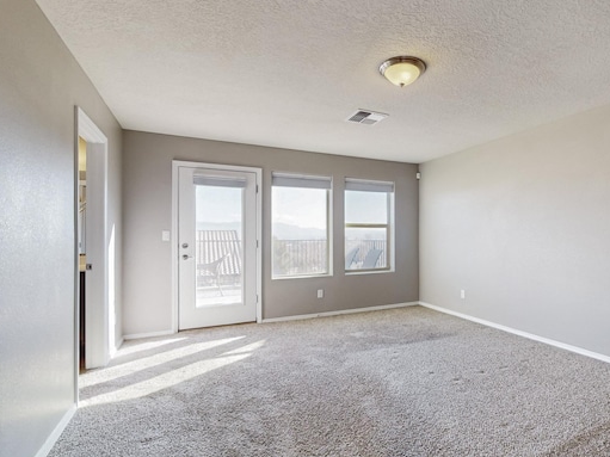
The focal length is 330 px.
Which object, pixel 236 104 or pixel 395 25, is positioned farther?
pixel 236 104

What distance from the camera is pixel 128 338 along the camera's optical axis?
392 cm

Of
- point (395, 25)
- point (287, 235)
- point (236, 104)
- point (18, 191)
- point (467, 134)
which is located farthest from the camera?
point (287, 235)

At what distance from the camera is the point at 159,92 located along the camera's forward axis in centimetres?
298

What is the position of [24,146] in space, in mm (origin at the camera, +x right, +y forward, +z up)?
(-1343, 1716, 395)

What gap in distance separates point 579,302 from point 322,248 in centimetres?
311

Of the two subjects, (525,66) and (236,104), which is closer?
(525,66)

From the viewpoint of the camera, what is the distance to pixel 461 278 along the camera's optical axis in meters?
4.65

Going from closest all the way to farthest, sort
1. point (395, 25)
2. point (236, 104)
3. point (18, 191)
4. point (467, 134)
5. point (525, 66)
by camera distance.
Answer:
point (18, 191)
point (395, 25)
point (525, 66)
point (236, 104)
point (467, 134)

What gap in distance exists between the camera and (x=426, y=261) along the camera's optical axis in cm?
533

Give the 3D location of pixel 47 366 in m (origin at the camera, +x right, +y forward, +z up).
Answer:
(-1.41, 1.93, -0.77)

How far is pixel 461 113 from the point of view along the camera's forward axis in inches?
129

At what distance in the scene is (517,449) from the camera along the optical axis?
175cm

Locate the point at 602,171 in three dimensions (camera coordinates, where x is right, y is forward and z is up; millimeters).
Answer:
(2863, 3032, 551)

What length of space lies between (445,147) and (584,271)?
2243 mm

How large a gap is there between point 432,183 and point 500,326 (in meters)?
2.35

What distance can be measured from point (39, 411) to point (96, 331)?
138 centimetres

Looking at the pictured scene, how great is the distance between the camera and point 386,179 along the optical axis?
5.30m

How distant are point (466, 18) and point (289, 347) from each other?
10.3 ft

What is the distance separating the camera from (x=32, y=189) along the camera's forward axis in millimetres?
1801

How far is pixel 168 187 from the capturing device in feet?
13.5

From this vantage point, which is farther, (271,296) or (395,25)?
(271,296)

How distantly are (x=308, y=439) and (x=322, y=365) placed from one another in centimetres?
110
